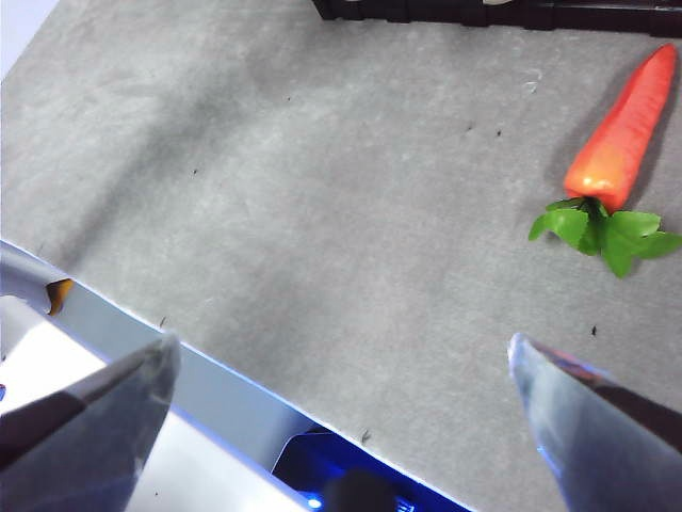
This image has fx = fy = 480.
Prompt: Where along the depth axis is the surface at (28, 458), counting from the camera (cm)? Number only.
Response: 7.5

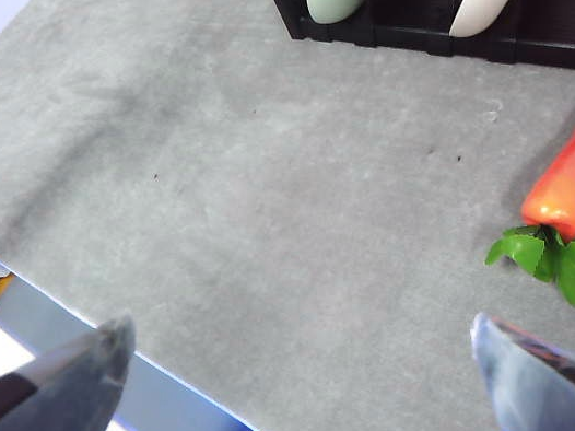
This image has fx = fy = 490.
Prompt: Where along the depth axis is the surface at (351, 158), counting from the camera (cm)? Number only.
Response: 42.7

